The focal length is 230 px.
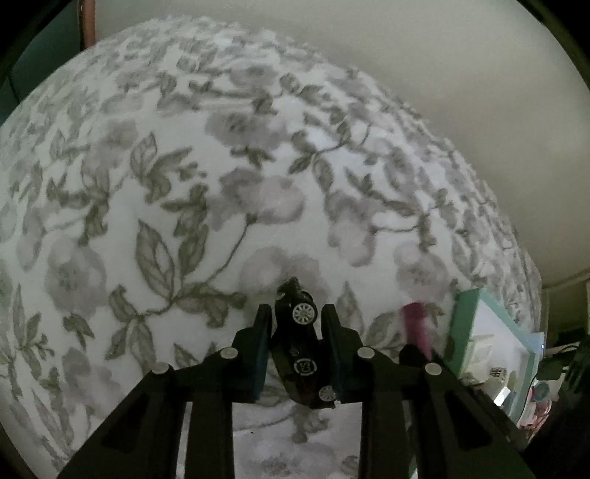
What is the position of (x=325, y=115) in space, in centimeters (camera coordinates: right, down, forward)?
(3.5, -15.3, 21.7)

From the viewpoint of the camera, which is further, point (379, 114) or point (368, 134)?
point (379, 114)

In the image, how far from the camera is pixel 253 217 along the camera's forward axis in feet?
0.522

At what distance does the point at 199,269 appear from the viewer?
0.454 feet

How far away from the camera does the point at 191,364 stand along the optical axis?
11.9 cm

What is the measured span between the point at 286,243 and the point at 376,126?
7.92 inches

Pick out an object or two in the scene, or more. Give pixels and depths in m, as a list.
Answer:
- toy car (301, 346): 0.098 m

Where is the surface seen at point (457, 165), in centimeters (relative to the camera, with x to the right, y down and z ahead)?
(26.7, -14.3, 27.8)

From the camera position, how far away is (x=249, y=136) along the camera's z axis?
178 mm

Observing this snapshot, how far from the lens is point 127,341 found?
0.110 metres

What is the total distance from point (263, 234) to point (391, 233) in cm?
11.3

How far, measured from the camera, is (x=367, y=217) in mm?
187

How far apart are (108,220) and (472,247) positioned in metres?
0.378

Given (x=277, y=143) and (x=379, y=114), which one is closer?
(x=277, y=143)

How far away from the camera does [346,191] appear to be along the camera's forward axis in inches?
7.43

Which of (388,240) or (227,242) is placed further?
(388,240)

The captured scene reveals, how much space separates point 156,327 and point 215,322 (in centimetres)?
4.0

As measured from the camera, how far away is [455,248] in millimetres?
211
